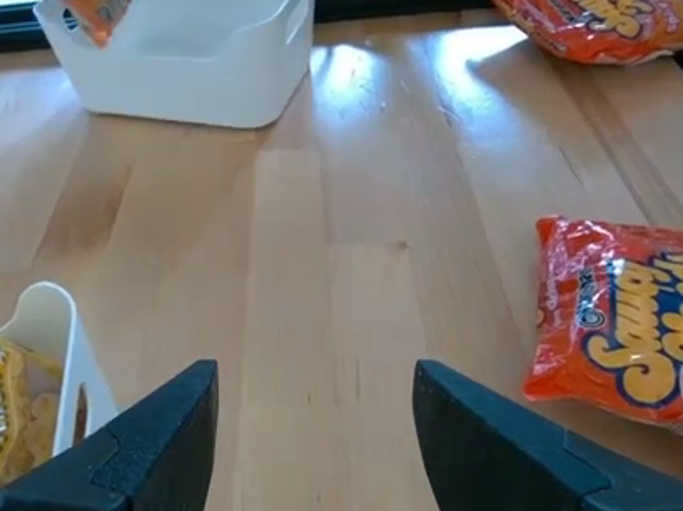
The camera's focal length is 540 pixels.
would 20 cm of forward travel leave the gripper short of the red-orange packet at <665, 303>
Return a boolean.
false
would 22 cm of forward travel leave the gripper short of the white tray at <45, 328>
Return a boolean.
false
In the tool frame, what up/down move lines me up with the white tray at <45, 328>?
down 3.9 cm
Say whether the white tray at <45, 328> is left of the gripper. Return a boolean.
true
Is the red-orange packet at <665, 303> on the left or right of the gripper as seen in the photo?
right
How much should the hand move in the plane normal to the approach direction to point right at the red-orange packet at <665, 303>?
right 15.7 cm; down 2.8 cm
